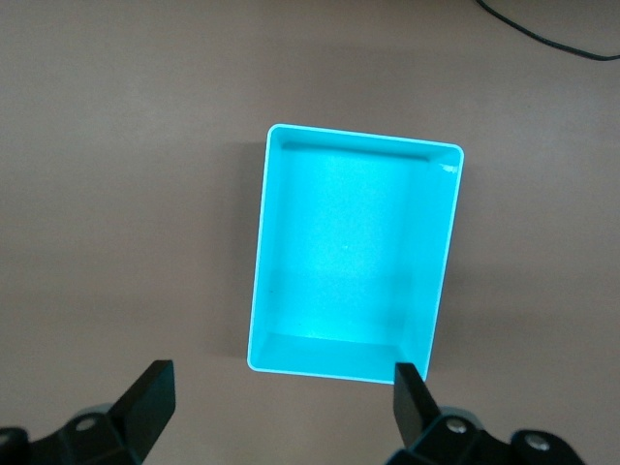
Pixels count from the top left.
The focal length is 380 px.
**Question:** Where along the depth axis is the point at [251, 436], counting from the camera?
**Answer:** 24.2 inches.

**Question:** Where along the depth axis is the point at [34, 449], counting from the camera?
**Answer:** 4.0 inches.

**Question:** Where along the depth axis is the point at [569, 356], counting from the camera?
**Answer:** 23.4 inches.

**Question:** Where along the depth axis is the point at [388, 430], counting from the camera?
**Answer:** 24.2 inches.

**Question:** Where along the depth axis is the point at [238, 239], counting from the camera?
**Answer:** 22.3 inches.

